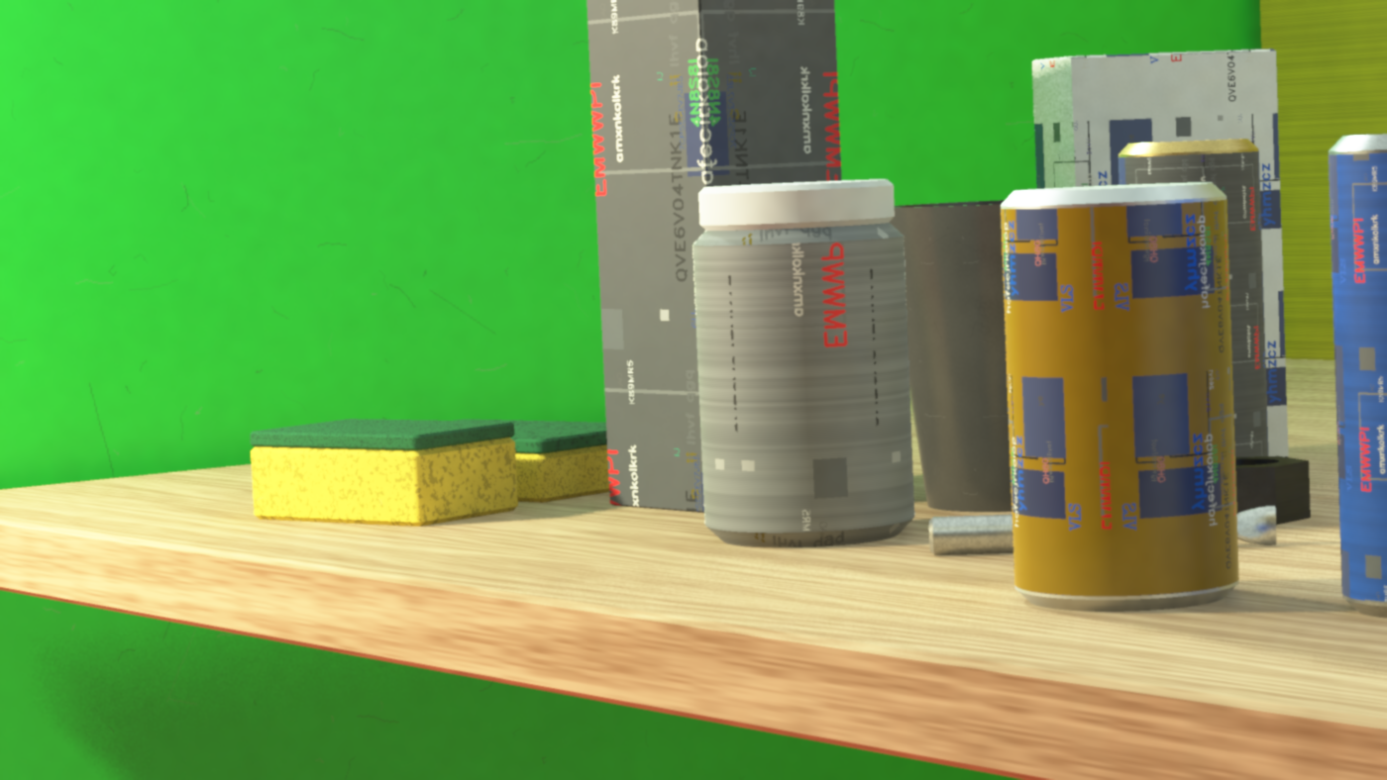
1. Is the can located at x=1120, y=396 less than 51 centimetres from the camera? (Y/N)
N
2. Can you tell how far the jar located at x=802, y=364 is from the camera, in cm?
The jar located at x=802, y=364 sits about 114 centimetres away.
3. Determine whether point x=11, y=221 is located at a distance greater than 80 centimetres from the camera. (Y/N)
Y
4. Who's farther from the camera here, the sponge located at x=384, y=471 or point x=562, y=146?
Point x=562, y=146, by depth.
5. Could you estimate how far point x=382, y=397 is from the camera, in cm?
Roughly 164 centimetres.
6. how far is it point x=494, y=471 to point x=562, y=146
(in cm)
Roughly 43 centimetres in a straight line.
